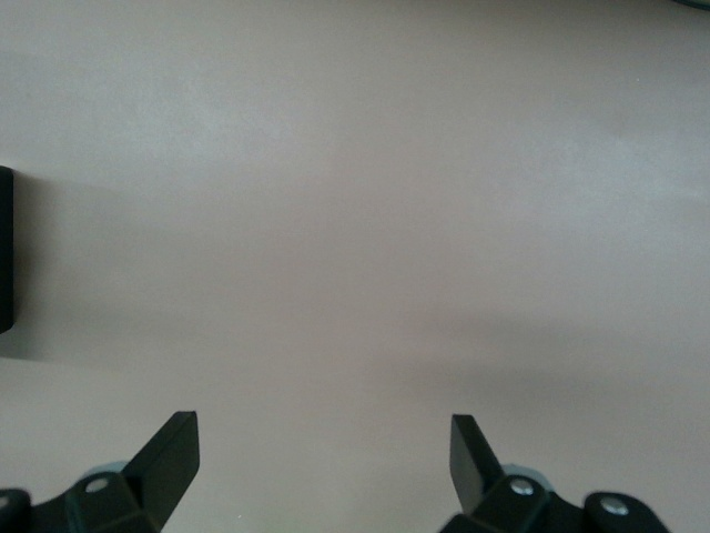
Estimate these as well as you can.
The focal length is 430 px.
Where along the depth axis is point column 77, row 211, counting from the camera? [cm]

56.2 cm.

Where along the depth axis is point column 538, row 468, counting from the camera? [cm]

60.9 cm.

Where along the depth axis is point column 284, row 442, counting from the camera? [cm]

60.7 cm.

